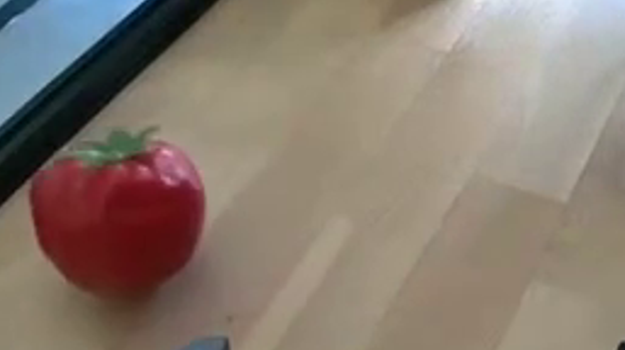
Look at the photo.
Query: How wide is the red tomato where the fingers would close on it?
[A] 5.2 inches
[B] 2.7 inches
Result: B
